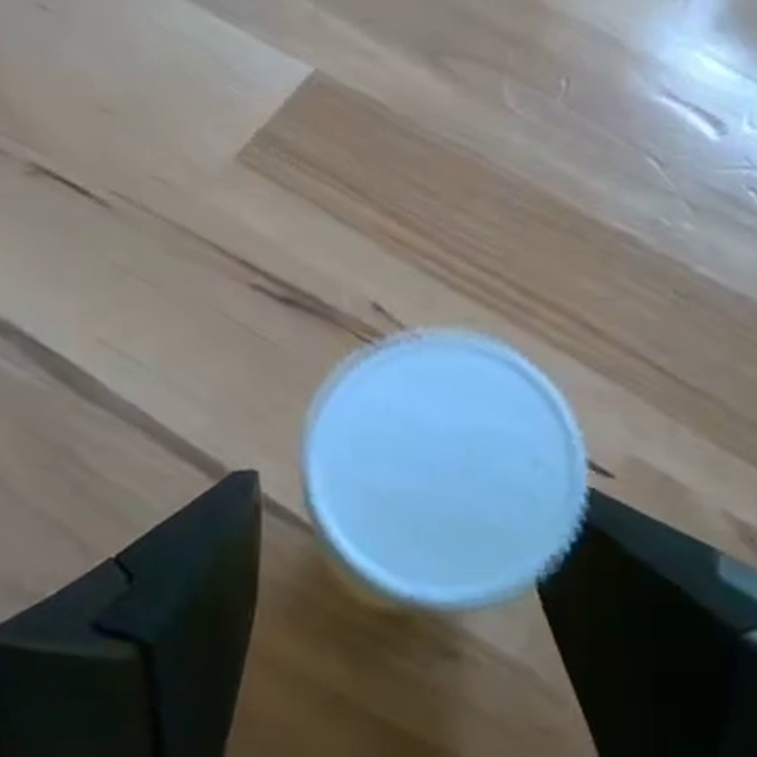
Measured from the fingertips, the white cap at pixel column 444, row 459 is 4.6 cm away.
